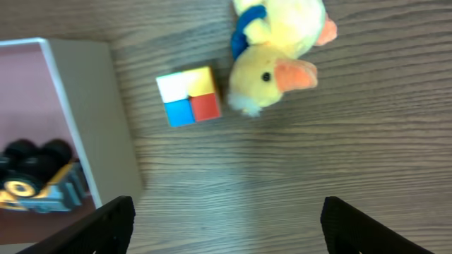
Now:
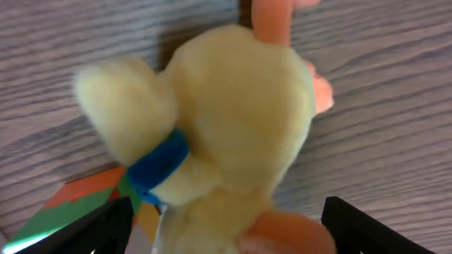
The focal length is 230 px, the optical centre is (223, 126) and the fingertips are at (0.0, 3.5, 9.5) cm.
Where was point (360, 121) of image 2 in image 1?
[353, 55]
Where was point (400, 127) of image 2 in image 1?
[378, 62]
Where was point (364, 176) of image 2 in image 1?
[354, 95]
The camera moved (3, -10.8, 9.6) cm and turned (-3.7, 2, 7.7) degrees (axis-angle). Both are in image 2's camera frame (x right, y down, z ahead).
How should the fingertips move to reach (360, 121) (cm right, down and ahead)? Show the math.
Same point in image 1: (353, 55)
Lens distortion: small
Without the rotation = (353, 55) rotated by (3.7, -2, -7.7) degrees = (334, 23)
Shift in y = 23 - 121 = -98 px
Pixels from centre = 23 - 126 = -103 px
Depth = (focal length · move down - pixels from centre · move ahead) / shift = (230 · (-10.8) - (-103) · 9.6) / (-98) = (-2484 - (-988.8)) / (-98) = -1495.2 / (-98) = 15.3 cm
Right of the camera = (x - centre x) · depth / focal length = (360 - 223) · 15.3 / 230 = 9.1 cm
Down from the camera = (y - centre y) · depth / focal length = (121 - 126) · 15.3 / 230 = -0.3 cm
From the fingertips = (right, down, depth) - fingertips = (9.1, -0.3, 15.3) - (0.0, 3.5, 9.5) = (9.1, -3.8, 5.8) cm
Between the fingers? no
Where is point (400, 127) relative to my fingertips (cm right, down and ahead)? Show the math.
Same point in image 1: (378, 62)
Lens distortion: small
Without the rotation = (378, 62) rotated by (3.7, -2, -7.7) degrees = (359, 27)
Shift in y = 27 - 127 = -100 px
Pixels from centre = 27 - 126 = -99 px
Depth = (focal length · move down - pixels from centre · move ahead) / shift = (230 · (-10.8) - (-99) · 9.6) / (-100) = (-2484 - (-950.4)) / (-100) = -1533.6 / (-100) = 15.3 cm
Right of the camera = (x - centre x) · depth / focal length = (400 - 223) · 15.3 / 230 = 11.8 cm
Down from the camera = (y - centre y) · depth / focal length = (127 - 126) · 15.3 / 230 = 0.1 cm
From the fingertips = (right, down, depth) - fingertips = (11.8, 0.1, 15.3) - (0.0, 3.5, 9.5) = (11.8, -3.4, 5.8) cm
Between the fingers? no
